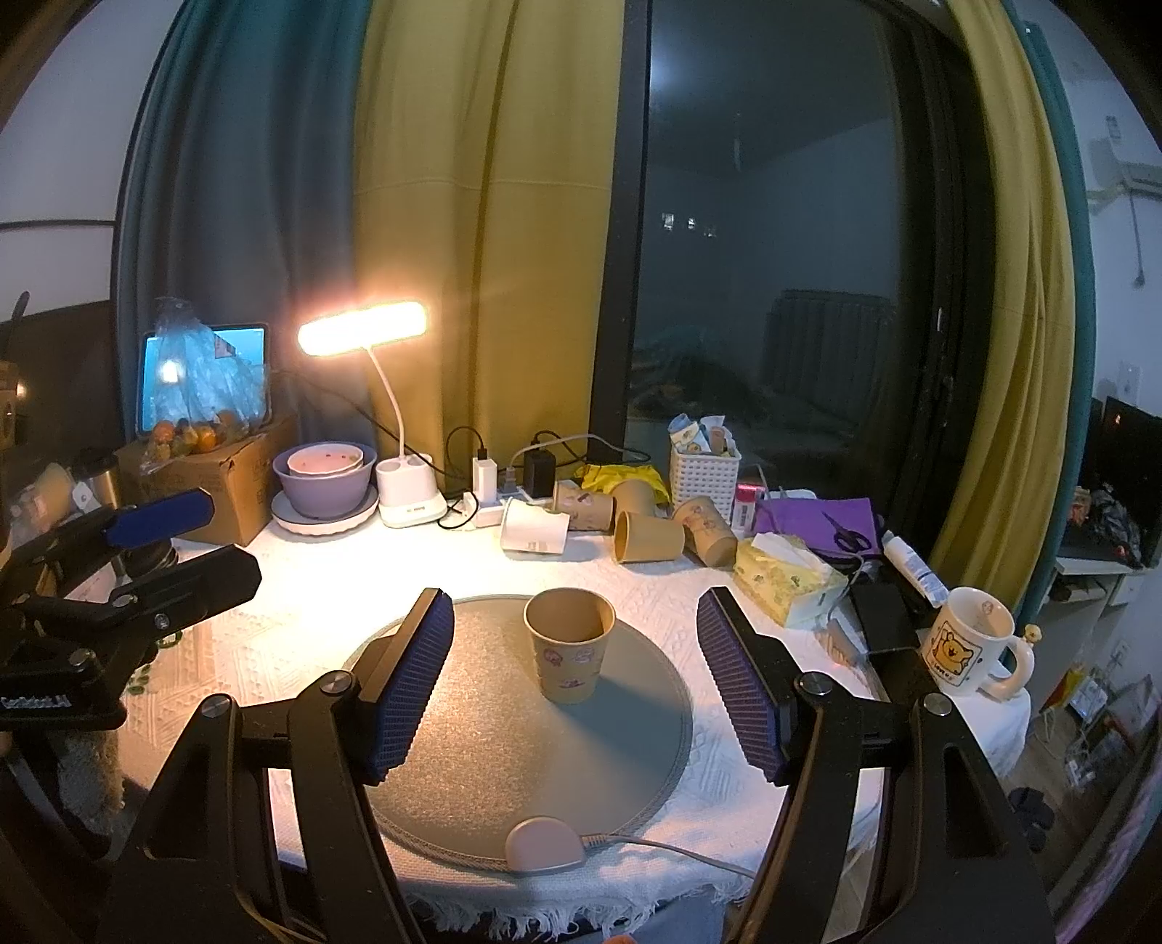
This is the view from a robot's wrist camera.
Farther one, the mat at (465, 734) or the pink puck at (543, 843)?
The mat
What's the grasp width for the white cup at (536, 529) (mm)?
86 mm
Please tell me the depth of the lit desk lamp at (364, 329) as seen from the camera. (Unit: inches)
18 in
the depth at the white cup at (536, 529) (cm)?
57 cm
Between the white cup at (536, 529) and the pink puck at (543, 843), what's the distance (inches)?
15 in
